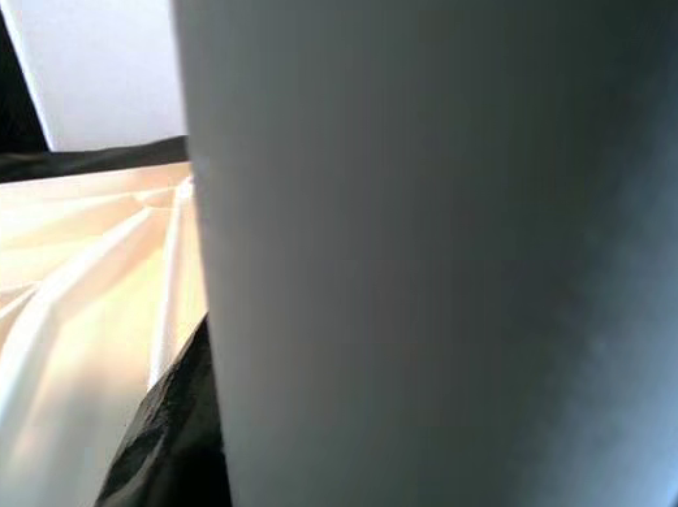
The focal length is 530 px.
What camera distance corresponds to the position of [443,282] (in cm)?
5.5

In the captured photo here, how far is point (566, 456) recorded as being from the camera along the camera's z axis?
6.1cm

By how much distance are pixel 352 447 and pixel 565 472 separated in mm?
25

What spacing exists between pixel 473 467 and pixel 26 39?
0.56m

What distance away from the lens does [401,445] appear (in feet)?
0.20

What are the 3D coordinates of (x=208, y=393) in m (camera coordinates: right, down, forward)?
(-0.018, 0.019, 0.072)

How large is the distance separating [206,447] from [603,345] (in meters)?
0.05

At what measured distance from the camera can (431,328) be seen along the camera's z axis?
5.6 centimetres

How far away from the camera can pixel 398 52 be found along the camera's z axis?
48 millimetres

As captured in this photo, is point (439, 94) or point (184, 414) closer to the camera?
point (439, 94)

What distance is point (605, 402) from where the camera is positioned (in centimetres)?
5.8

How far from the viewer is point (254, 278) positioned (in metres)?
0.06

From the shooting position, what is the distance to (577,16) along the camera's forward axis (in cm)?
4.4

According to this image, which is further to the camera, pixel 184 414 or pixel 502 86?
pixel 184 414

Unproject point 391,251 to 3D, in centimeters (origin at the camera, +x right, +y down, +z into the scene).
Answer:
(0.5, 0.0, 5.5)

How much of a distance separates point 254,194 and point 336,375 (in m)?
0.02

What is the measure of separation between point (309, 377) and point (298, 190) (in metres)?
0.02

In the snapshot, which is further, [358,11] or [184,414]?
[184,414]

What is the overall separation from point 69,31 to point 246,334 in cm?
52.0

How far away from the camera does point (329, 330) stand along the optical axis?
60mm

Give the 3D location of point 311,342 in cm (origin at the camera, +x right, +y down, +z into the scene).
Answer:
(-0.3, 1.0, 6.2)
